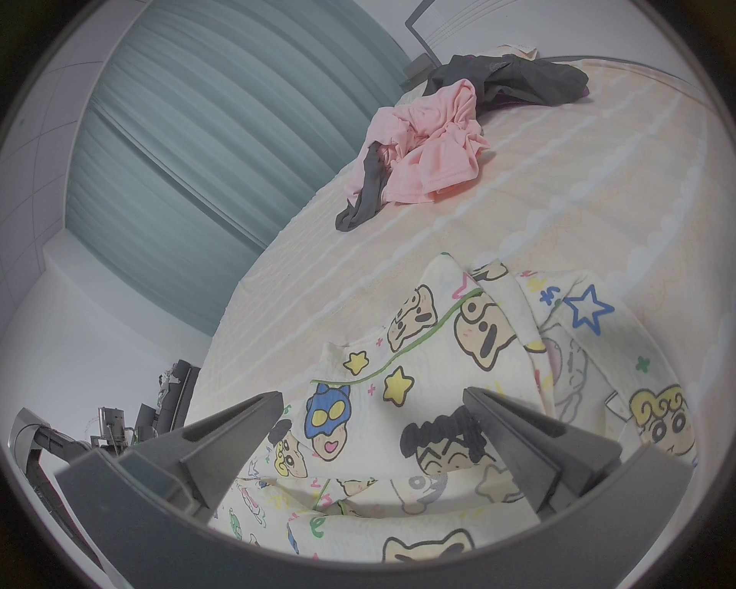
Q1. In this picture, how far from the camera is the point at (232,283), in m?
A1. 1.662 metres

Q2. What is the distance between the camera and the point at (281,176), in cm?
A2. 120.8 centimetres

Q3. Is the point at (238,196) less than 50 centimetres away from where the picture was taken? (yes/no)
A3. no

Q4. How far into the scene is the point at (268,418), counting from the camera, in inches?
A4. 3.0 inches

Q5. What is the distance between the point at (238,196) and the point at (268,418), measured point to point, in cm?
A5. 166.0 centimetres

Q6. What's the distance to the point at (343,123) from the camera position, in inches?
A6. 41.3 inches

